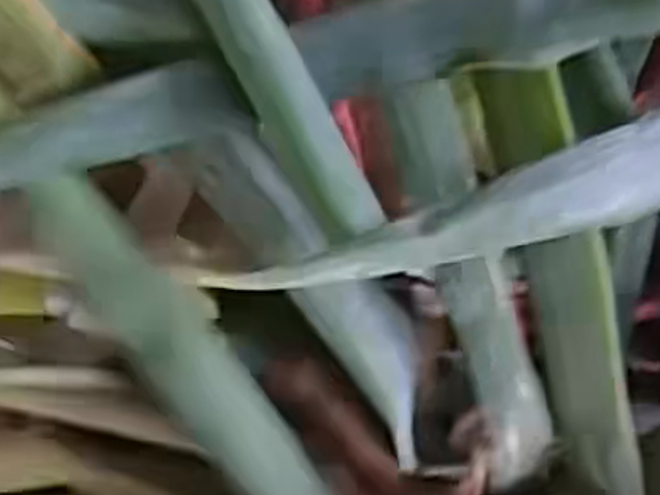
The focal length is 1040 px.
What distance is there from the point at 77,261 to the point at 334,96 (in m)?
0.109

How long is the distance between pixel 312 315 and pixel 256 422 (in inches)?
1.84

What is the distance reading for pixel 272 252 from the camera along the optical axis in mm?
372

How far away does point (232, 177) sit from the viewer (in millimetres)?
369

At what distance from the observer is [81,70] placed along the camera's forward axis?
1.184 feet

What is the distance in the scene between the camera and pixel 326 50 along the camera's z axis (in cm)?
36.3

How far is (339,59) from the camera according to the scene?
1.194 ft

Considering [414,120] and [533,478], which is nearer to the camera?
[414,120]

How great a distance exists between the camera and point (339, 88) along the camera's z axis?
36.7 cm

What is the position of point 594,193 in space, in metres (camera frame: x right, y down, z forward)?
(0.092, -0.019, 0.362)

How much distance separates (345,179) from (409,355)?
0.288 feet

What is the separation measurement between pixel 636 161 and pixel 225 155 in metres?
0.145

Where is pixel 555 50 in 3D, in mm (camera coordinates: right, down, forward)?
(75, -65, 352)

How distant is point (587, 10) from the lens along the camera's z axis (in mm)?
344

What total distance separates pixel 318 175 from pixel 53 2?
104mm

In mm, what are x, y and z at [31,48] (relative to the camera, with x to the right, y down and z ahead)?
(-98, -65, 353)

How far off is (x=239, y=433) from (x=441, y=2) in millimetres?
167

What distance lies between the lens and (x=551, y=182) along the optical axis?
352mm

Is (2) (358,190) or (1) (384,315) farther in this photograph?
(1) (384,315)

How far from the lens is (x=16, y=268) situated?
0.385 metres
